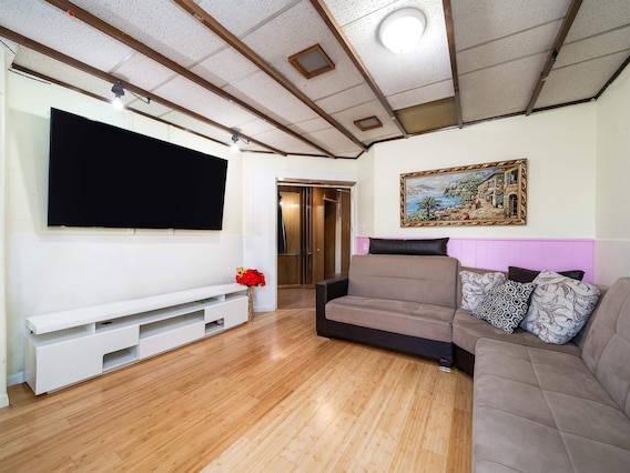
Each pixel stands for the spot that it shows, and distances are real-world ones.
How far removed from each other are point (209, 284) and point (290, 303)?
57.4 inches

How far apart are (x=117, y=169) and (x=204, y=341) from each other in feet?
6.26

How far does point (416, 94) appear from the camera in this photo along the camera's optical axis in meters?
2.24

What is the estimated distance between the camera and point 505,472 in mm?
738

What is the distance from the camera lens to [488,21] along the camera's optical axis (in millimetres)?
1454

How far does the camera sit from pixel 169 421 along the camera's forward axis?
1.55m

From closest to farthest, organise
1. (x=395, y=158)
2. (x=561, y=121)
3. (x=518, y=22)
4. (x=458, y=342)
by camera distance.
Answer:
(x=518, y=22) < (x=458, y=342) < (x=561, y=121) < (x=395, y=158)

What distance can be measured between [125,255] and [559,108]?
15.0 ft

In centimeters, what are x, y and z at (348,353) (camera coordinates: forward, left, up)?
(243, -33, -115)

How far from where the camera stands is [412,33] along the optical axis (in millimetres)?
1445

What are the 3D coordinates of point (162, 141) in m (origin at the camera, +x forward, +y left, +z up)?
(2.59, 1.59, 0.99)

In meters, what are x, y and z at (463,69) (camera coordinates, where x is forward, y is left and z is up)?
(1.91, -1.15, 1.30)

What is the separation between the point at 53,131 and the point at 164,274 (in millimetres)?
1557

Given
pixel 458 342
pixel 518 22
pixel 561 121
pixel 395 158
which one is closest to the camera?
pixel 518 22

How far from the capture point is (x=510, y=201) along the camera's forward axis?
103 inches

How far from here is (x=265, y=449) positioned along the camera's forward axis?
52.6 inches

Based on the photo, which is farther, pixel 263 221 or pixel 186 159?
pixel 263 221

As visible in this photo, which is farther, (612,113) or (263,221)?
(263,221)

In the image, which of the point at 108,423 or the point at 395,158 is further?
the point at 395,158

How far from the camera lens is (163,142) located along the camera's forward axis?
2.60 meters

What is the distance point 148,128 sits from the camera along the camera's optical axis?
2.67m

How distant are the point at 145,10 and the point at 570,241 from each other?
12.5ft

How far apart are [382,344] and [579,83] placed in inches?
112
